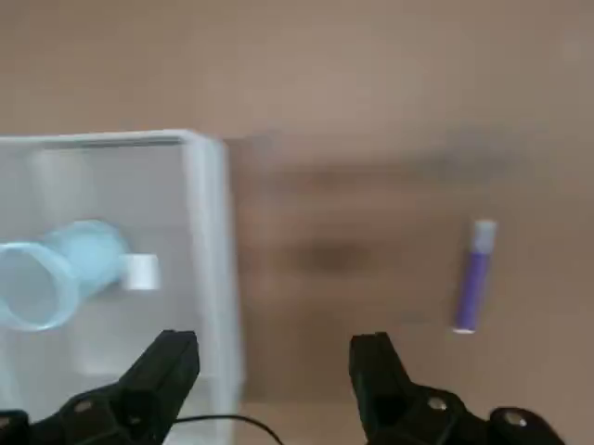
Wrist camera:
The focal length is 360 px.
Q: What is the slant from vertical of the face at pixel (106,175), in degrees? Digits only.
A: 90
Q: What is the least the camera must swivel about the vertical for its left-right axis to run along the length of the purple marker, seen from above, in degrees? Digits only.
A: 86
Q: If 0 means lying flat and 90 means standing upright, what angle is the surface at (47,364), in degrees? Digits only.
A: 87
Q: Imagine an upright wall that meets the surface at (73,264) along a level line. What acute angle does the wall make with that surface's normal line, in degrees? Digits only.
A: 85
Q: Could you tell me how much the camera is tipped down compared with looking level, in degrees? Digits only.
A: 75
